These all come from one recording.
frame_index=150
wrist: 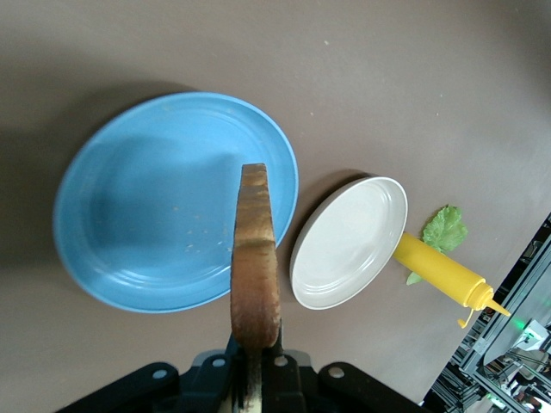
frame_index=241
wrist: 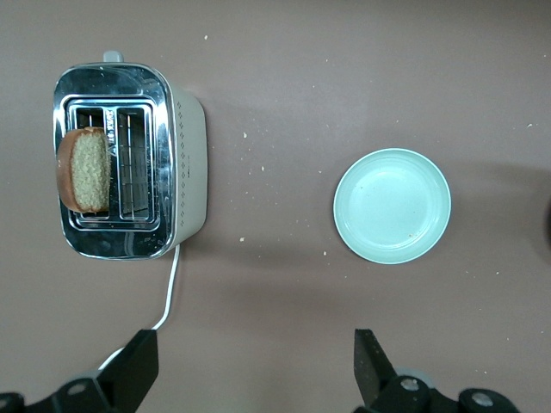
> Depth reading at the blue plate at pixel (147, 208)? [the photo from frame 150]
The blue plate at pixel (147, 208) is at a depth of 26.5 centimetres.
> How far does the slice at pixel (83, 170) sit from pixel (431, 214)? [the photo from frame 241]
Measured in 3D, the distance from pixel (431, 214) to the slice at pixel (83, 170) is 53.1 centimetres.
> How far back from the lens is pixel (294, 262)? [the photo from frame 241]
The camera sees pixel (294, 262) at a depth of 60.3 centimetres.
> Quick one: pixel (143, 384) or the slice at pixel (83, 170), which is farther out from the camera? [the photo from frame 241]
Seen from the camera, of the slice at pixel (83, 170) and pixel (143, 384) the further one is the slice at pixel (83, 170).
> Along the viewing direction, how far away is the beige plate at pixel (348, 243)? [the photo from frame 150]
The camera is separated from the beige plate at pixel (348, 243) by 46.7 centimetres.
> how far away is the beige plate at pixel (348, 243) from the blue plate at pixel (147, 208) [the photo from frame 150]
Going straight from the blue plate at pixel (147, 208) to the beige plate at pixel (348, 243) covers 29.0 centimetres.
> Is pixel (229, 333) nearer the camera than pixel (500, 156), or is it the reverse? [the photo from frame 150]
In the comparison between pixel (229, 333) and pixel (500, 156), the closer to the camera is pixel (229, 333).
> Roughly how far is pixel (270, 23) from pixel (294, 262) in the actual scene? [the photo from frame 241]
In the real scene, pixel (270, 23) and pixel (294, 262) are separated by 41.3 centimetres, point to point.
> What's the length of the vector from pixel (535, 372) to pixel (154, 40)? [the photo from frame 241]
The distance of pixel (535, 372) from pixel (154, 40) is about 90.5 centimetres.
